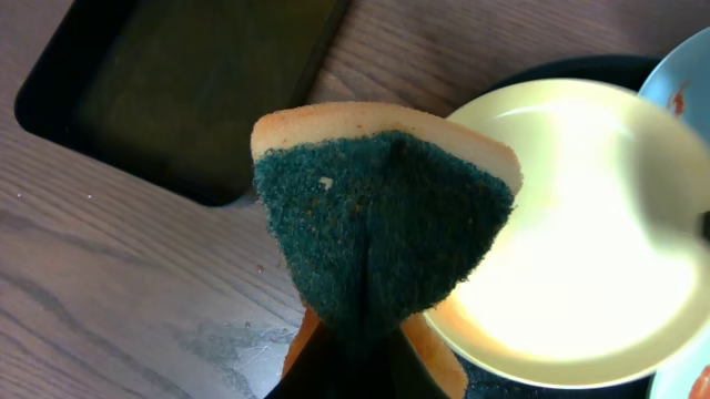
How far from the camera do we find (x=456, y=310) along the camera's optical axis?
23.1 centimetres

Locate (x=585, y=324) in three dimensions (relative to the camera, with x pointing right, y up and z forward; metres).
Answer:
(0.142, -0.078, 0.223)

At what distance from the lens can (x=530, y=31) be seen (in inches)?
11.56

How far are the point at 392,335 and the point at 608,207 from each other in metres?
0.217

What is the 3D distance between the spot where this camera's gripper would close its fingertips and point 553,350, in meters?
0.188

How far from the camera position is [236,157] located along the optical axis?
0.922ft

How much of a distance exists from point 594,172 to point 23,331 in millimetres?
418

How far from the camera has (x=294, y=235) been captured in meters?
0.068

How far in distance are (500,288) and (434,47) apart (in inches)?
7.70

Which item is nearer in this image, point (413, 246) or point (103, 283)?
point (413, 246)

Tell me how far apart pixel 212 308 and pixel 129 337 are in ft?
0.212

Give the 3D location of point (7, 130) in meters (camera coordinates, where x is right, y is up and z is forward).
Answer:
(-0.291, 0.058, 0.295)

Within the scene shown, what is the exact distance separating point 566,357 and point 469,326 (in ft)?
0.199

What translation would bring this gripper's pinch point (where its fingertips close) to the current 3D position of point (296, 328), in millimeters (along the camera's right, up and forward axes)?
(-43, -59, 163)

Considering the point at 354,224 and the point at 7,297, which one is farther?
the point at 7,297

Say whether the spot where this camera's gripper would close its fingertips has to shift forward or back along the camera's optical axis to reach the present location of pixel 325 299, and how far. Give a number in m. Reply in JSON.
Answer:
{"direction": "back", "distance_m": 0.025}

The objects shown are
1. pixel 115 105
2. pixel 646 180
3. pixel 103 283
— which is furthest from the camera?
pixel 115 105

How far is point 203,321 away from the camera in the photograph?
0.859ft

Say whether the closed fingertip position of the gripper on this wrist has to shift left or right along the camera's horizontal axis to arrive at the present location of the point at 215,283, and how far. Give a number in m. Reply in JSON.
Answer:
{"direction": "left", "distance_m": 0.105}

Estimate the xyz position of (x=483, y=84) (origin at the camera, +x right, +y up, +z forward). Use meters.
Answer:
(0.100, 0.092, 0.287)

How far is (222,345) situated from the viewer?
0.259 meters

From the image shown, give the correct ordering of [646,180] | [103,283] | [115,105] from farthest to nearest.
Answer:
[115,105], [103,283], [646,180]

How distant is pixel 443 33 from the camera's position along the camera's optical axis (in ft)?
0.972

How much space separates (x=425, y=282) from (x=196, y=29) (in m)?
0.320

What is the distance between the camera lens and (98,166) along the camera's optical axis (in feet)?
0.940

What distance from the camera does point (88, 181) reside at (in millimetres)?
285

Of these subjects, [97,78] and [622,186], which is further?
[97,78]
